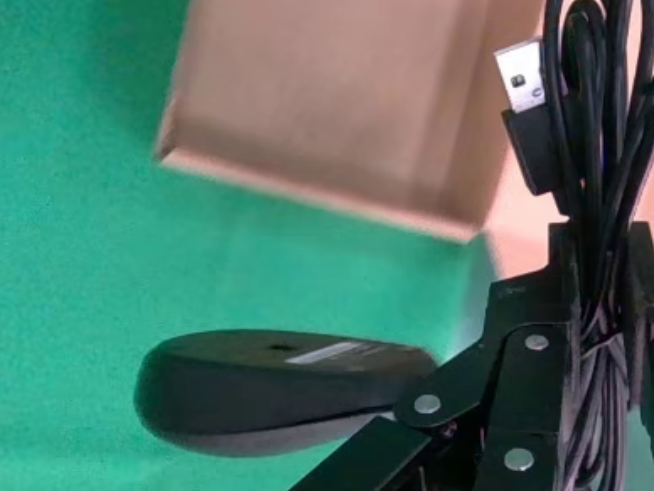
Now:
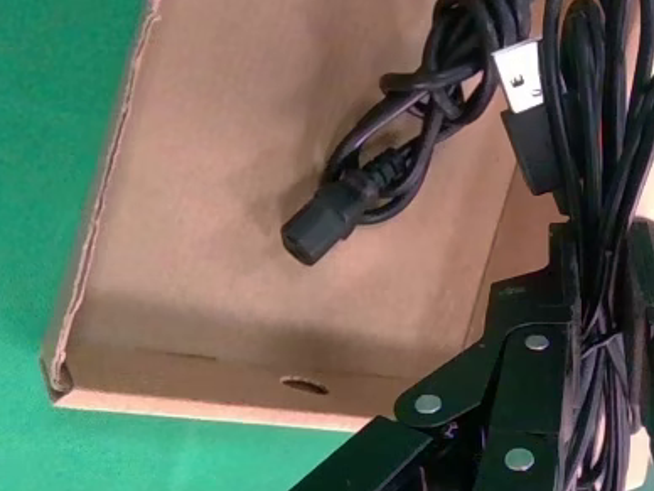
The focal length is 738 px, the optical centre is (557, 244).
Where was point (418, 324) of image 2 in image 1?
[413, 166]
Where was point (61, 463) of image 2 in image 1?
[166, 231]
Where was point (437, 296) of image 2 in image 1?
[429, 147]
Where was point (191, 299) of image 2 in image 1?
[249, 129]
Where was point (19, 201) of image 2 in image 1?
[140, 51]
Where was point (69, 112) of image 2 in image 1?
out of view
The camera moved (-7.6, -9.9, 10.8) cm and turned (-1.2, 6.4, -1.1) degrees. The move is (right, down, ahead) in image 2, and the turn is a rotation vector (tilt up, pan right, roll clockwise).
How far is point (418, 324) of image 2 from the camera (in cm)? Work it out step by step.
Same point in image 1: (413, 166)
Lens distortion: small
Corrected for the turn = (413, 166) rotated by (1.2, -6.4, 1.1) degrees = (326, 144)
Shift in y = 144 - 324 = -180 px
Pixels from centre = 144 - 244 = -100 px
Depth = (focal length × move down - pixels from centre × move ahead) / shift = (738 × (-9.9) - (-100) × 10.8) / (-180) = (-7306.2 - (-1080)) / (-180) = -6226.2 / (-180) = 34.6 cm
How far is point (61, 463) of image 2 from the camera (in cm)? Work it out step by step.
Same point in image 1: (166, 231)
Lens distortion: small
Corrected for the turn = (166, 231) rotated by (1.2, -6.4, 1.1) degrees = (53, 205)
Shift in y = 205 - 463 = -258 px
Pixels from centre = 205 - 244 = -39 px
Depth = (focal length × move down - pixels from centre × move ahead) / shift = (738 × (-9.9) - (-39) × 10.8) / (-258) = (-7306.2 - (-421.2)) / (-258) = -6885 / (-258) = 26.7 cm
